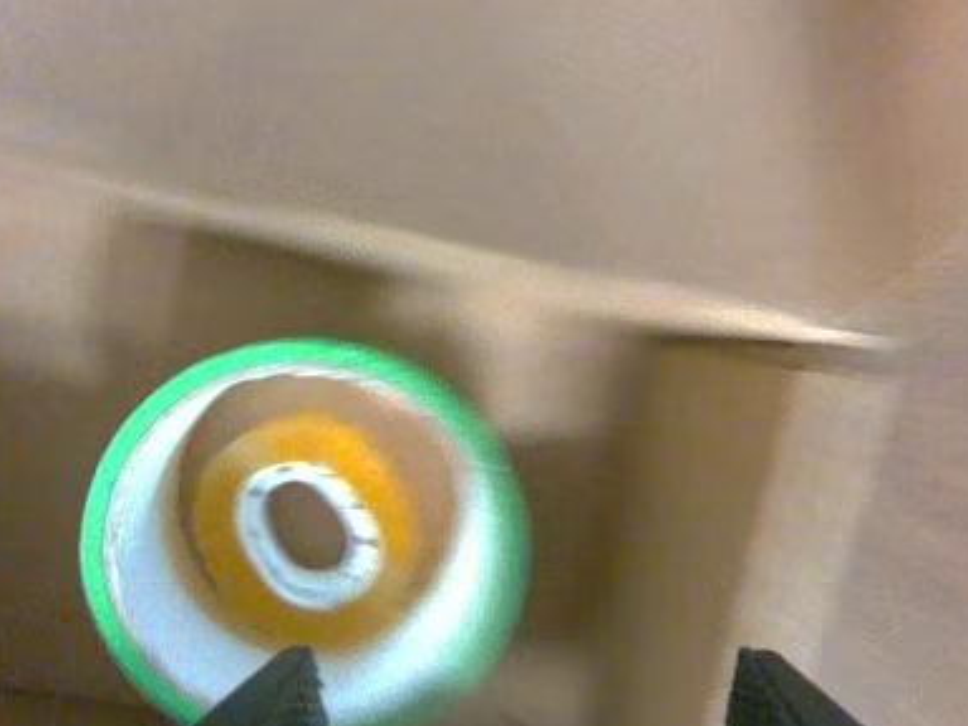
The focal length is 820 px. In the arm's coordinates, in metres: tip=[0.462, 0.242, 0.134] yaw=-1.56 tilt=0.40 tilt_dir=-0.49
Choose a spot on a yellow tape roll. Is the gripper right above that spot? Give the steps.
Yellow tape roll: pixel (301, 439)
Where the gripper would land: (437, 474)
Offset right in the picture ~ -0.036 m
Offset up in the picture ~ 0.010 m
Picture right, in the arm's axes = (cos(yaw), sin(yaw)) = (cos(-1.56), sin(-1.56)) = (0.011, -1.000)
Picture up, in the arm's axes = (-sin(yaw), cos(yaw)) = (1.000, 0.011)
Move = offset right * picture right + offset up * picture up = -0.036 * (0.011, -1.000) + 0.010 * (1.000, 0.011) = (0.010, 0.036) m
Goal = tip + move = (0.462, 0.242) + (0.010, 0.036) = (0.472, 0.278) m
Length of the move = sqrt(0.010**2 + 0.036**2) = 0.037 m
Lined up (within 0.02 m)? 0.037 >= 0.02, so no
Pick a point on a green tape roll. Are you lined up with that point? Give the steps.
Green tape roll: pixel (182, 656)
Where the gripper would land: (437, 474)
Offset right in the picture ~ -0.059 m
Offset up in the picture ~ -0.032 m
Picture right, in the arm's axes = (cos(yaw), sin(yaw)) = (cos(-1.56), sin(-1.56)) = (0.011, -1.000)
Picture up, in the arm's axes = (-sin(yaw), cos(yaw)) = (1.000, 0.011)
Move = offset right * picture right + offset up * picture up = -0.059 * (0.011, -1.000) + (-0.032) * (1.000, 0.011) = (-0.033, 0.059) m
Goal = tip + move = (0.462, 0.242) + (-0.033, 0.059) = (0.429, 0.301) m
Length of the move = sqrt((-0.033)**2 + 0.059**2) = 0.068 m
Lined up (within 0.02 m)? 0.068 >= 0.02, so no
